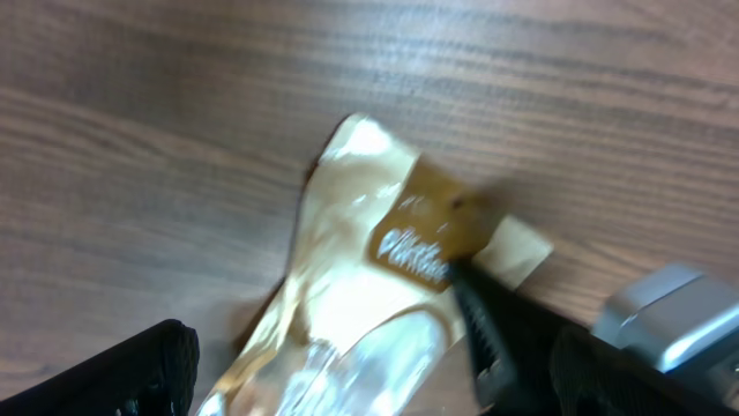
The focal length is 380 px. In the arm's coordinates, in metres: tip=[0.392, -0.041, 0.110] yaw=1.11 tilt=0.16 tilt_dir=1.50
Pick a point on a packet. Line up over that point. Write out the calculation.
Packet: at (360, 325)
Going straight down, the gripper lands at: (338, 188)
Gap right in the picture: about 0.012 m
Gap up in the picture: about -0.089 m
Picture right, in the arm's axes = (cos(yaw), sin(yaw)) = (cos(1.11), sin(1.11)) = (0.445, 0.896)
Picture up, in the arm's axes = (-sin(yaw), cos(yaw)) = (-0.896, 0.445)
Move = gap right * picture right + gap up * picture up = 0.012 * (0.445, 0.896) + (-0.089) * (-0.896, 0.445) = (0.085, -0.029) m
New position = tip + move = (0.392, -0.041) + (0.085, -0.029) = (0.477, -0.070) m
Length of the move = sqrt(0.085^2 + (-0.029)^2) = 0.090 m
Lined up to begin with (within 0.02 m)? 0.090 >= 0.02, so no
